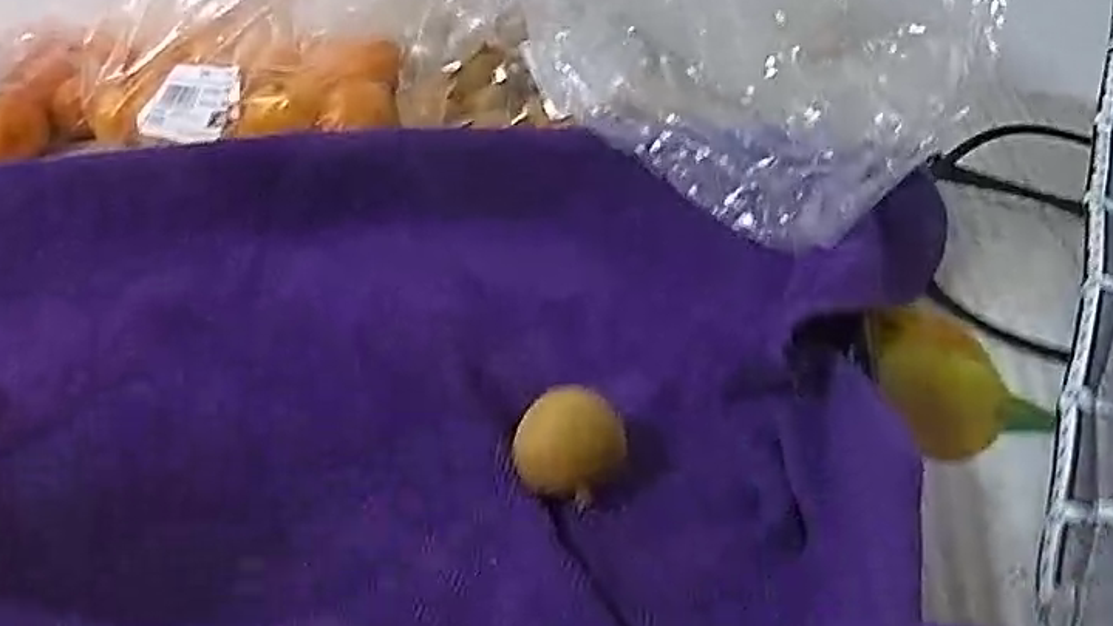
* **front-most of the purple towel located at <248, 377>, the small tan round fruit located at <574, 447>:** small tan round fruit
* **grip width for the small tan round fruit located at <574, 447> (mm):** 25
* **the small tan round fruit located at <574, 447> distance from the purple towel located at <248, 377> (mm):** 107
